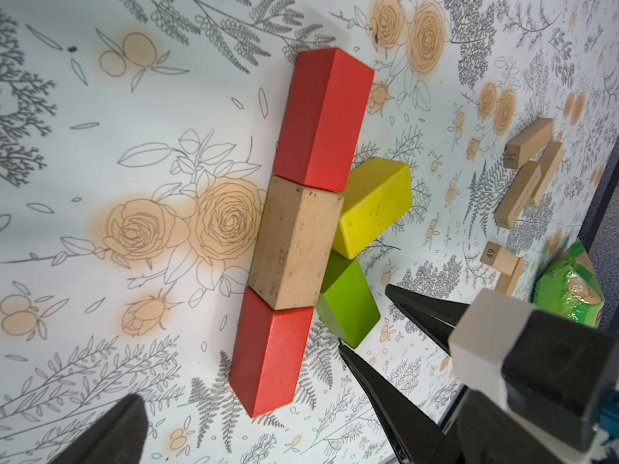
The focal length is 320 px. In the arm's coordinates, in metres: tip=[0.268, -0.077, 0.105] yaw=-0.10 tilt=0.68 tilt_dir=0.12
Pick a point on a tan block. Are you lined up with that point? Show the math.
Tan block: pixel (296, 243)
Where the gripper would land if it went straight down: (187, 285)
Gap right in the image ≈ 0.043 m
Gap up in the image ≈ 0.019 m
Image right, in the arm's axes = (cos(yaw), sin(yaw)) = (cos(-0.10), sin(-0.10)) = (0.995, -0.100)
Image up, in the arm's axes = (-sin(yaw), cos(yaw)) = (0.100, 0.995)
Move = gap right × image right + gap up × image up = 0.043 × (0.995, -0.100) + 0.019 × (0.100, 0.995) = (0.045, 0.015) m
Target = tip + move = (0.268, -0.077) + (0.045, 0.015) = (0.313, -0.062) m
Distance to move = √(0.045² + 0.015²) = 0.047 m
Lined up (within 0.02 m)? 0.047 ≥ 0.02, so no
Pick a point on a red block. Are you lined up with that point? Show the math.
Red block: pixel (323, 118)
Where the gripper would land if it went straight down: (187, 285)
Gap right in the image ≈ 0.059 m
Gap up in the image ≈ 0.074 m
Image right, in the arm's axes = (cos(yaw), sin(yaw)) = (cos(-0.10), sin(-0.10)) = (0.995, -0.100)
Image up, in the arm's axes = (-sin(yaw), cos(yaw)) = (0.100, 0.995)
Move = gap right × image right + gap up × image up = 0.059 × (0.995, -0.100) + 0.074 × (0.100, 0.995) = (0.066, 0.068) m
Target = tip + move = (0.268, -0.077) + (0.066, 0.068) = (0.334, -0.009) m
Distance to move = √(0.066² + 0.068²) = 0.095 m
Lined up (within 0.02 m)? 0.095 ≥ 0.02, so no
